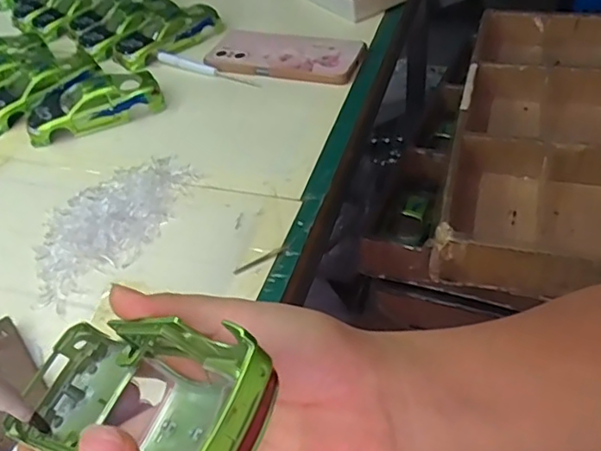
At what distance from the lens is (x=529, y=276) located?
0.461 metres

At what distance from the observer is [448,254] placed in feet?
1.546

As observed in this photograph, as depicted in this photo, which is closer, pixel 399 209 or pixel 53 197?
pixel 53 197

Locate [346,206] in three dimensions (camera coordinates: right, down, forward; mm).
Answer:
(83, -35, 1047)

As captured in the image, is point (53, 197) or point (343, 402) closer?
point (343, 402)

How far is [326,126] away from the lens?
0.522m

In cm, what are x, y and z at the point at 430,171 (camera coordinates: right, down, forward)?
(14.5, -6.0, 65.2)

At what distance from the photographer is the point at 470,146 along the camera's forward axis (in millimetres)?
570

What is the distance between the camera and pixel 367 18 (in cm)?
65.6

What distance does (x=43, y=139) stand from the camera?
0.537 metres

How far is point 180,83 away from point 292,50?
11.9 cm

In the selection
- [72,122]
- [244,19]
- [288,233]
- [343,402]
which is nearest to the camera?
[343,402]

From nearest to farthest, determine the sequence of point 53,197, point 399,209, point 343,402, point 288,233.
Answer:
point 343,402 < point 288,233 < point 53,197 < point 399,209

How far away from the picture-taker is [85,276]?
41.3 cm

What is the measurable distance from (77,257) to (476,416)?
1.014 ft

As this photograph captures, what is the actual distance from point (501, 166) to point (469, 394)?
1.298ft

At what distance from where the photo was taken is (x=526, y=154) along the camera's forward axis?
1.815 ft

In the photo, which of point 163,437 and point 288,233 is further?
point 288,233

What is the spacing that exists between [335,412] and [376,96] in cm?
45.5

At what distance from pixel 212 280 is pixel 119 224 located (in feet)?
0.310

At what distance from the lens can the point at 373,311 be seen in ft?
1.943

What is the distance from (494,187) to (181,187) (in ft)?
1.002

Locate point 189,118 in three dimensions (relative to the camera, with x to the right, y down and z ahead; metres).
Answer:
(-0.105, -0.101, 0.551)
